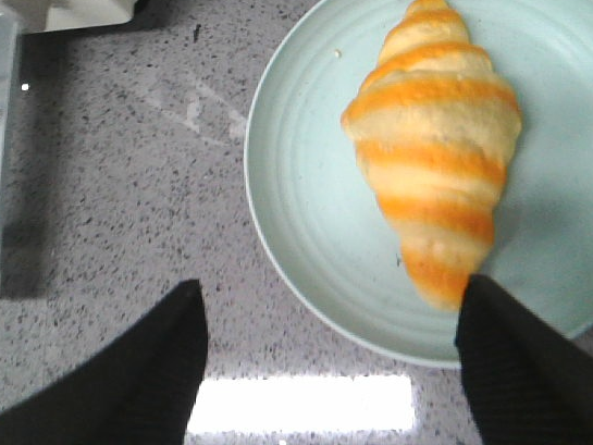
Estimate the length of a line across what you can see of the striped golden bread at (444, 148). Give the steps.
Actual size ≈ 7.7 cm
Edges: (369, 183), (520, 114)
Size in the image = √((520 - 369)² + (183 - 114)²) = 166 px
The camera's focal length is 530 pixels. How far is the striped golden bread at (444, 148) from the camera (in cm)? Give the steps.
Distance from the camera = focal length · actual size / size in the image = 530 · 7.7 / 166 = 24.6 cm
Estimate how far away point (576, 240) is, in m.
0.26
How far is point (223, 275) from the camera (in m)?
0.29
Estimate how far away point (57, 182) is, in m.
0.32
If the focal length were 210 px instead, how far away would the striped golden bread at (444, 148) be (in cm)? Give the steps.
Distance from the camera = focal length · actual size / size in the image = 210 · 7.7 / 166 = 9.7 cm
